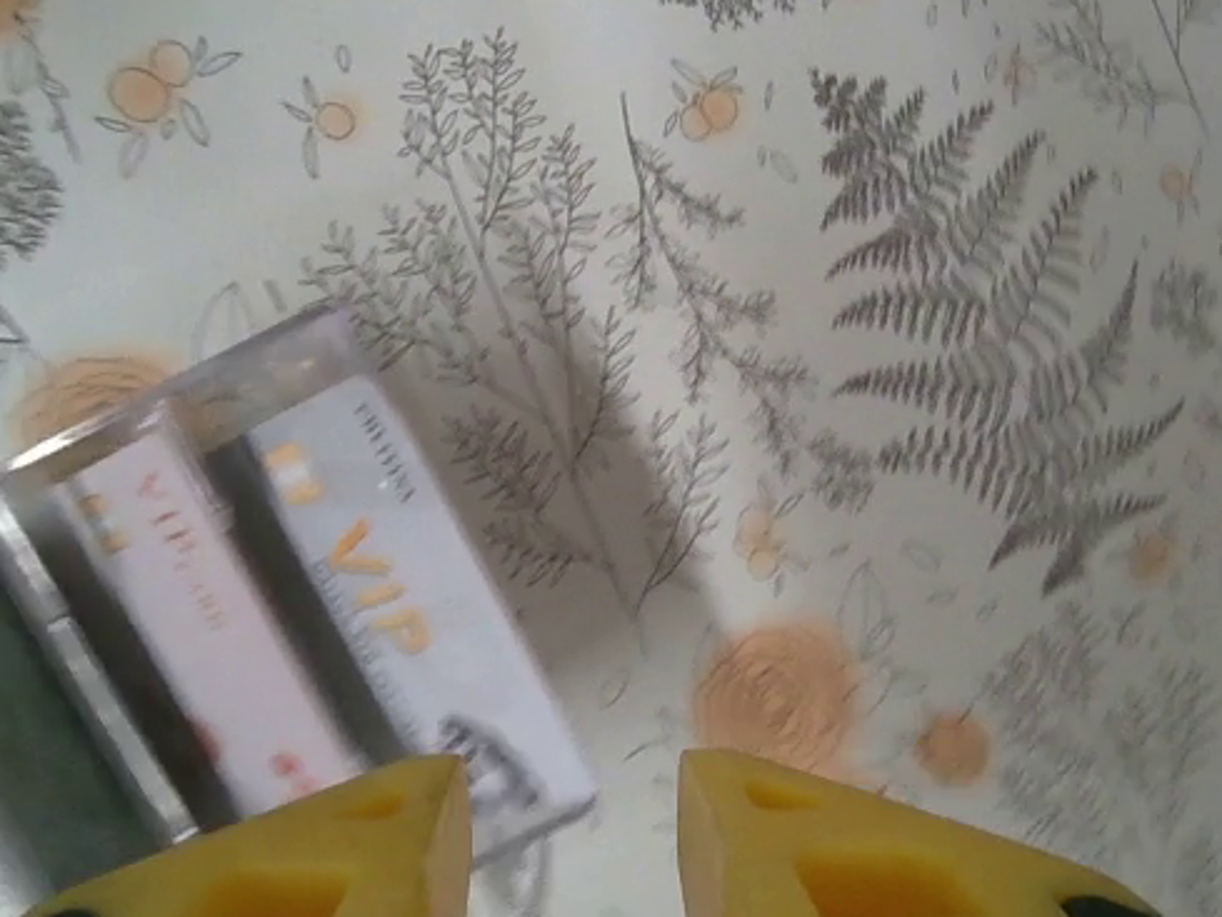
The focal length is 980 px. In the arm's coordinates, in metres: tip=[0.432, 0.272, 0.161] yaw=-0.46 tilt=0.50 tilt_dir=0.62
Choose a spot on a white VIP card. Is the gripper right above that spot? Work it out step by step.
White VIP card: at (398, 575)
Where the gripper would land: (455, 629)
Gap right in the picture ≈ -0.009 m
Gap up in the picture ≈ 0.009 m
Picture right, in the arm's axes = (cos(yaw), sin(yaw)) = (cos(-0.46), sin(-0.46)) = (0.896, -0.444)
Picture up, in the arm's axes = (-sin(yaw), cos(yaw)) = (0.444, 0.896)
Move = gap right * picture right + gap up * picture up = -0.009 * (0.896, -0.444) + 0.009 * (0.444, 0.896) = (-0.004, 0.012) m
New position = tip + move = (0.432, 0.272) + (-0.004, 0.012) = (0.428, 0.284) m
Distance to move = sqrt((-0.004)^2 + 0.012^2) = 0.013 m
Lined up (within 0.02 m)? 0.013 < 0.02, so yes
